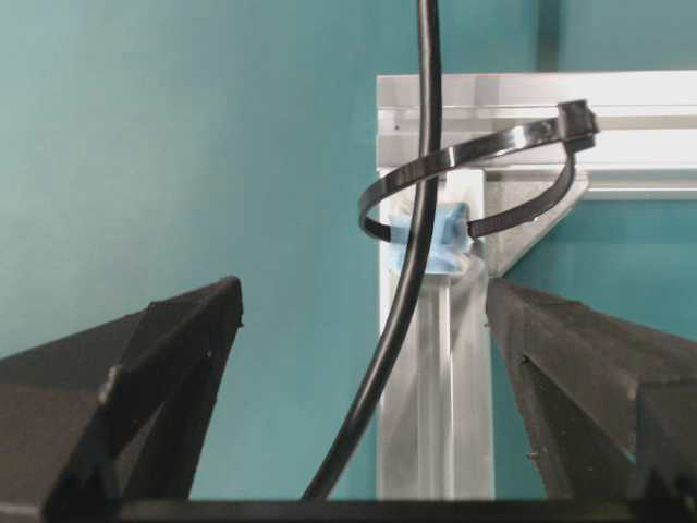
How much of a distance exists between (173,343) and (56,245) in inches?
5.41

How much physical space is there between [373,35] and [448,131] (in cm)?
5.8

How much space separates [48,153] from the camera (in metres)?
0.229

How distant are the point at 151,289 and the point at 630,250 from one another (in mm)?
144

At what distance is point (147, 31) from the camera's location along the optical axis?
9.30 inches

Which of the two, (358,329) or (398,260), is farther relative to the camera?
(358,329)

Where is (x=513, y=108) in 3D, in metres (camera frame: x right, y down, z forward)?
(0.046, -0.044, 0.191)

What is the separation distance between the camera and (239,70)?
23.1 cm

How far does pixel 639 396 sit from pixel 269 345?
141mm

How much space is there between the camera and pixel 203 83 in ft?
0.757

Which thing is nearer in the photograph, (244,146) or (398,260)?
(398,260)

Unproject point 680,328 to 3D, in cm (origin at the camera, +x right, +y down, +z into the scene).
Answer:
(9.7, 1.6, 20.4)

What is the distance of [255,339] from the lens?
21.2cm

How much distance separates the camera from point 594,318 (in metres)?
0.114

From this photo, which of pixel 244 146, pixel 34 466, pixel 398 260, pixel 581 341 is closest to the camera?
pixel 34 466

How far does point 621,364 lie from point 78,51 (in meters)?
0.210

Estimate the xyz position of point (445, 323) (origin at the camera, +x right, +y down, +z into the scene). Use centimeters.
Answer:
(2.6, 1.3, 18.3)

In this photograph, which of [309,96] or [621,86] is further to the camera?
[309,96]

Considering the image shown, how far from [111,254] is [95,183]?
0.024 meters

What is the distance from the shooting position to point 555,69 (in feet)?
0.730

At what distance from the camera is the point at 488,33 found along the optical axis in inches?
8.92

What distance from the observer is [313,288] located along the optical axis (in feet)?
0.702

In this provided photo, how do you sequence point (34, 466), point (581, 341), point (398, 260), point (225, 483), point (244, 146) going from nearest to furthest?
point (34, 466), point (581, 341), point (398, 260), point (225, 483), point (244, 146)
